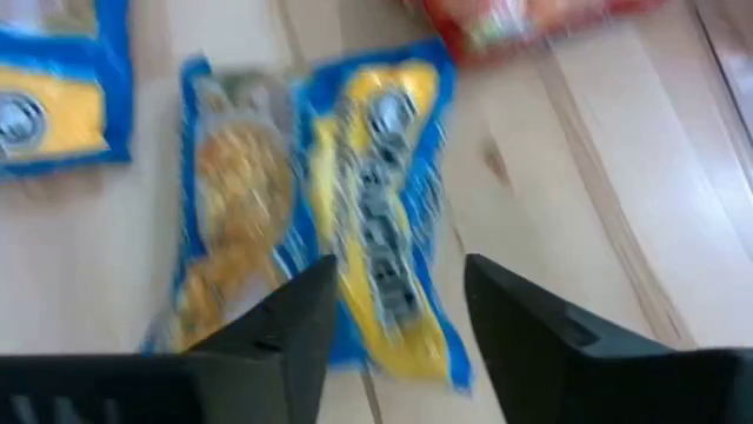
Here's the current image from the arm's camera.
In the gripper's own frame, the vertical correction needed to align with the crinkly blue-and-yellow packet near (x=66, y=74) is 5.3 centimeters up.
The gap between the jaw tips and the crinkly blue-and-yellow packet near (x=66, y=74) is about 16.7 centimeters.
